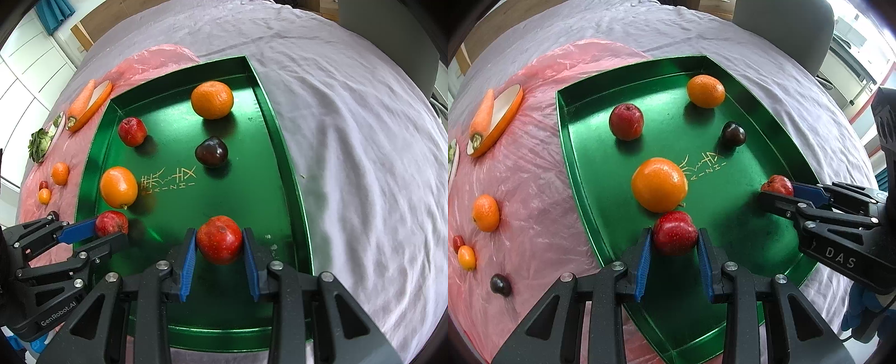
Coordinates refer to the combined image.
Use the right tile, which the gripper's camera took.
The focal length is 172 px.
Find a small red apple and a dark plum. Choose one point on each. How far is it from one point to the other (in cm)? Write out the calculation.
Small red apple: at (627, 122), depth ≈ 13.9 cm
Dark plum: at (734, 135), depth ≈ 15.7 cm
Offset across the image ≈ 10.1 cm
Depth offset = 15.7 - 13.9 = 1.8 cm
Total distance = √(offset across the image² + depth offset²) = √(10.1² + 1.8²) = 10.3 cm
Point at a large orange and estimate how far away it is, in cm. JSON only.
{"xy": [660, 185], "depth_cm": 11.5}
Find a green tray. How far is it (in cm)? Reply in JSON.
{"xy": [583, 173], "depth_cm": 14.6}
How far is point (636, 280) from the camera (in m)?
0.073
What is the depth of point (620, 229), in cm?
13.4
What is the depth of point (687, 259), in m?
0.131
